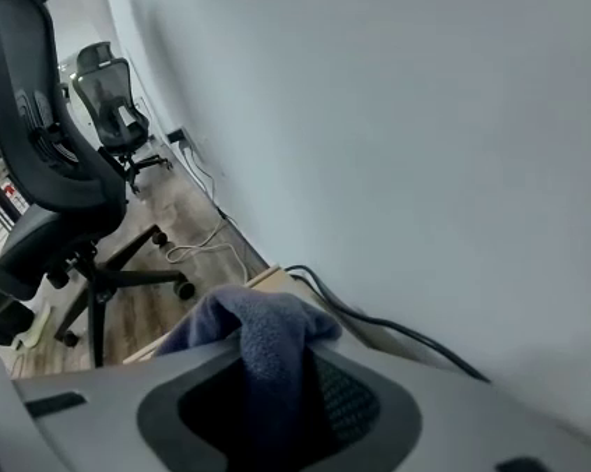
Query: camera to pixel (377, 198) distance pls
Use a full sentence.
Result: The camera is separated from pixel (377, 198) by 13.5cm.
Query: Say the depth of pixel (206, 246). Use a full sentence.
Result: The distance between the lens and pixel (206, 246) is 82.4cm.
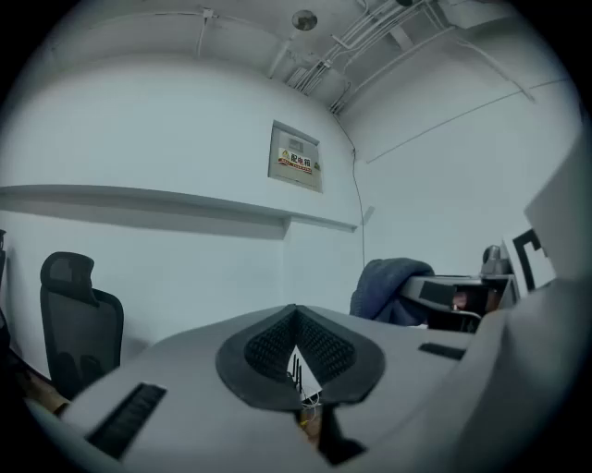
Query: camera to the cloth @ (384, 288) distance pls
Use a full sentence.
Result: The camera is separated from the cloth @ (384, 288) by 13.3cm.
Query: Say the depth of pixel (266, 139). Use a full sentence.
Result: The distance between the lens and pixel (266, 139) is 88.0cm.
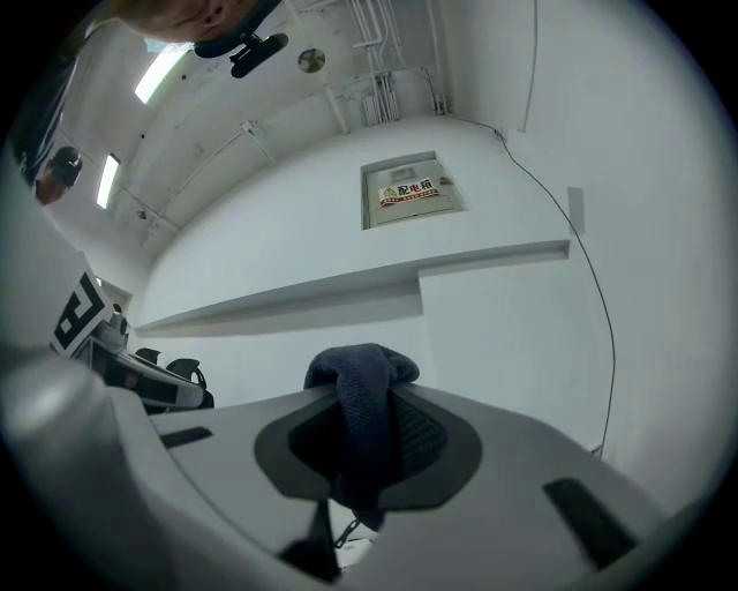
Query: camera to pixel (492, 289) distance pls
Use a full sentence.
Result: The camera is separated from pixel (492, 289) by 56.3cm.
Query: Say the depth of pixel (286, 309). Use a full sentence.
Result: The distance between the lens and pixel (286, 309) is 85.7cm.
